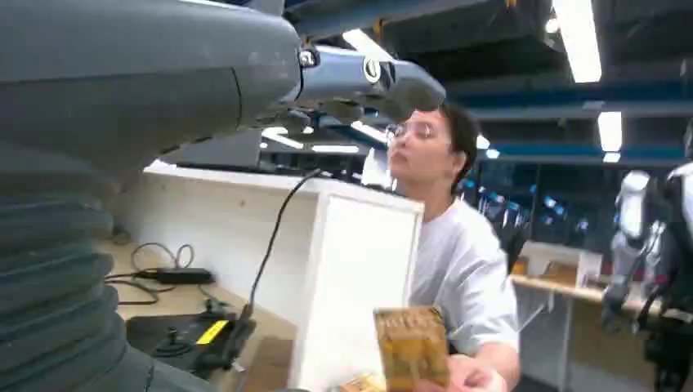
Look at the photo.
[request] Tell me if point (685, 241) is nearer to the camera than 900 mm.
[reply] No.
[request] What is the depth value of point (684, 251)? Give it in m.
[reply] 1.467 m.
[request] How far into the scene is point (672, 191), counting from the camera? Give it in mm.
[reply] 1534 mm.
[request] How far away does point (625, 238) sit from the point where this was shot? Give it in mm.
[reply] 1571 mm.
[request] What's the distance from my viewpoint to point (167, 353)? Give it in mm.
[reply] 344 mm.
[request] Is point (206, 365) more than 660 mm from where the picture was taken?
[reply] No.
